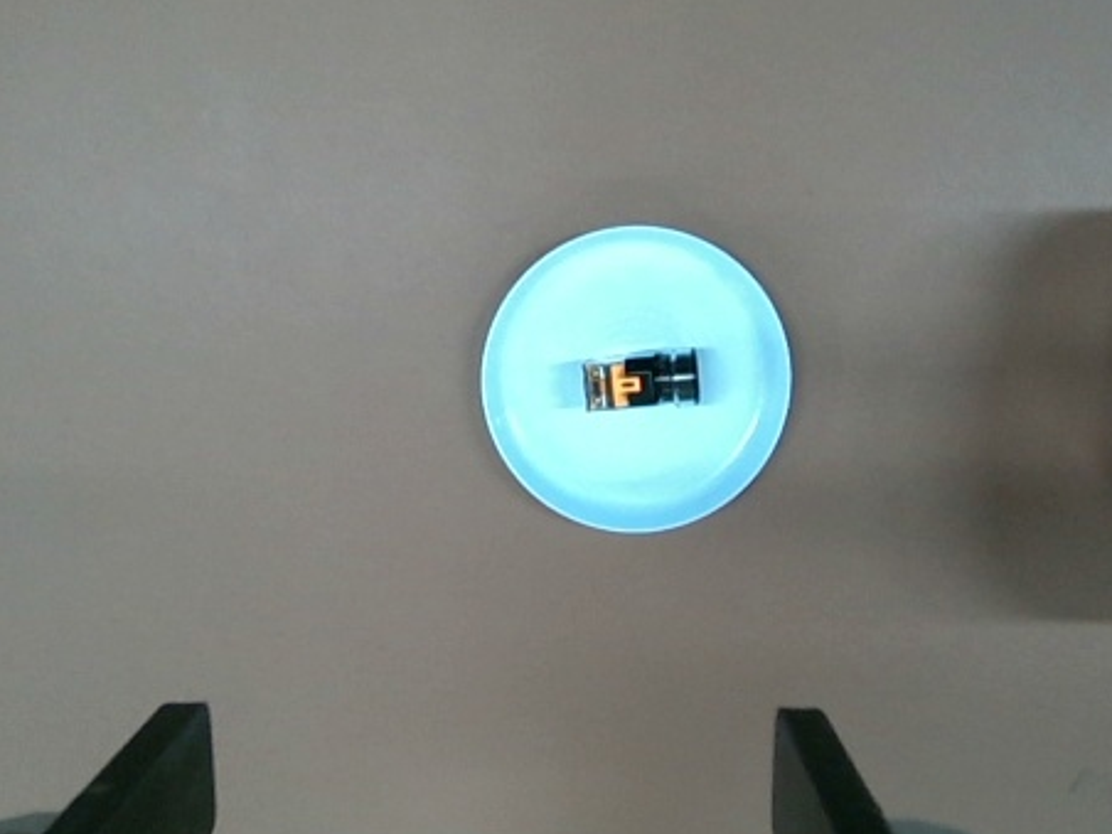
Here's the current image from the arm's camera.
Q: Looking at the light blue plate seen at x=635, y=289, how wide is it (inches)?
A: 7.3 inches
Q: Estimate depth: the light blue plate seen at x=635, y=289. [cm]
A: 58.1 centimeters
